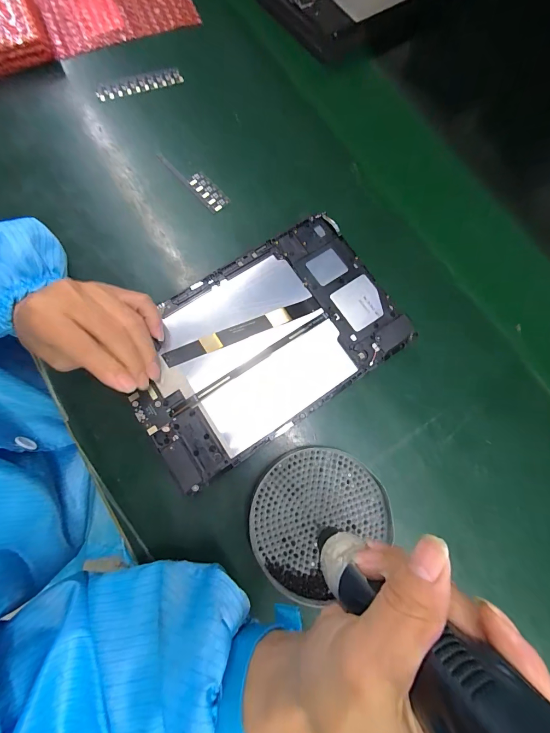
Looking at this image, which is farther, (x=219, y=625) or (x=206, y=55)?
(x=206, y=55)

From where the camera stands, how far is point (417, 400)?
12.24 inches

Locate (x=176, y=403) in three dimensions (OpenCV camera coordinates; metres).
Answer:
(-0.082, 0.028, 0.263)

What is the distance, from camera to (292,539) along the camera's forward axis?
0.273 metres

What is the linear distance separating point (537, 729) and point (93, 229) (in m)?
0.414

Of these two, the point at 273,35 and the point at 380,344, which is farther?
the point at 273,35

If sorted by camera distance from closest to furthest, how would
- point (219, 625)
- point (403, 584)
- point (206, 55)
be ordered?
1. point (403, 584)
2. point (219, 625)
3. point (206, 55)

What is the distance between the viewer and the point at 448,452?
0.304 m

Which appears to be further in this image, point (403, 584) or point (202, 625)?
point (202, 625)

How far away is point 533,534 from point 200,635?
28.5 centimetres

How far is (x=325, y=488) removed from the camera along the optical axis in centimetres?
28.2

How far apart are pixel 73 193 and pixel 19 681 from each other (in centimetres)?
40.3

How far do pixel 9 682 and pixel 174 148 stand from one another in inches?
19.73

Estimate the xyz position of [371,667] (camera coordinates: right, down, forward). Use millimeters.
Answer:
(36, 113, 131)

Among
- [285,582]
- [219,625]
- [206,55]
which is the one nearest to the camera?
[219,625]

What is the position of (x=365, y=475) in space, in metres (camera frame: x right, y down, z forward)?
(0.076, 0.090, 0.284)

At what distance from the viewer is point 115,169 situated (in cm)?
33.1

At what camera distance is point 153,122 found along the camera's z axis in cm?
35.7

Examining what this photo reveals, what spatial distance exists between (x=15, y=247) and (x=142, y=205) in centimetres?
14.0

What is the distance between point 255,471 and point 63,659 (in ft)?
0.577

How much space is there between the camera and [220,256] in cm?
33.2

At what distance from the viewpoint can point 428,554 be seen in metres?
0.147

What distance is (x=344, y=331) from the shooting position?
28.7cm
